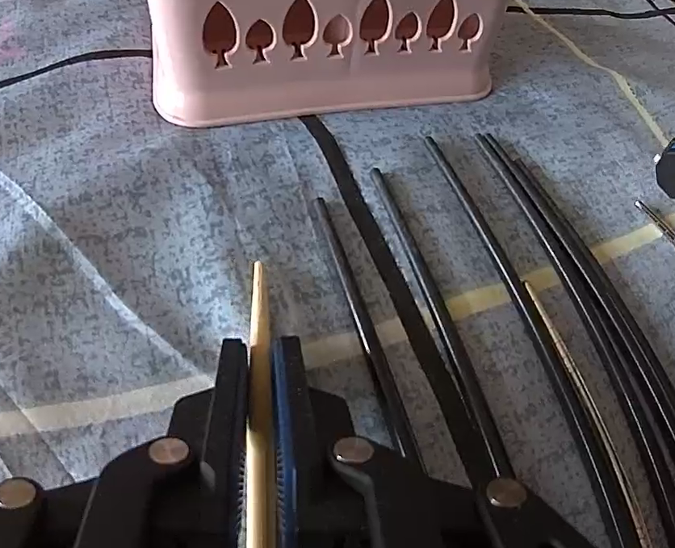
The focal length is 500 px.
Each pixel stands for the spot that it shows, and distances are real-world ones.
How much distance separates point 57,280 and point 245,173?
6.9 centimetres

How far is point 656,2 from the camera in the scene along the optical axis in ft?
0.996

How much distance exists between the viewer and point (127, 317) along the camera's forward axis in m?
0.127

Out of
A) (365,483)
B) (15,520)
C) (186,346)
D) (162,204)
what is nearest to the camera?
(15,520)

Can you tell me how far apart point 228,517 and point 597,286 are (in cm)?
13.5

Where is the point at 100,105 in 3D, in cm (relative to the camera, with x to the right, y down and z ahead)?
(-9.1, -6.5, 16.9)

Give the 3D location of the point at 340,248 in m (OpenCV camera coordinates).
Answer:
(0.001, -0.007, 0.148)

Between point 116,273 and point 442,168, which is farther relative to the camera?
point 442,168

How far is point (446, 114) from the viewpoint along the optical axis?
0.615 ft

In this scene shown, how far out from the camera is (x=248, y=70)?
6.42 inches

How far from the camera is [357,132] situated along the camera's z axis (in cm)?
17.5

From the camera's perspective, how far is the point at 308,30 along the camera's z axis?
0.157 metres

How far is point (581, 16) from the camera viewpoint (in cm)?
26.0

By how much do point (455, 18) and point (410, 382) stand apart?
132mm

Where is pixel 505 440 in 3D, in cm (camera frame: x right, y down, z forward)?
(4.7, 4.5, 12.5)

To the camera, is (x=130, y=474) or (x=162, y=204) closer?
(x=130, y=474)

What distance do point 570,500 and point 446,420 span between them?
4.5 cm

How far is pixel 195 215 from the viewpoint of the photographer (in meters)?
0.147

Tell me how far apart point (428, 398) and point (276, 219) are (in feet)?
0.228

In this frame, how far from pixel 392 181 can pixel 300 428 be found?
0.098 metres

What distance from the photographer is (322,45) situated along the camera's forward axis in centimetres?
16.3

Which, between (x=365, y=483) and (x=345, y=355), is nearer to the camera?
(x=365, y=483)

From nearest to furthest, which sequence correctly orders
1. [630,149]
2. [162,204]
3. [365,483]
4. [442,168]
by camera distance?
[365,483] < [162,204] < [442,168] < [630,149]
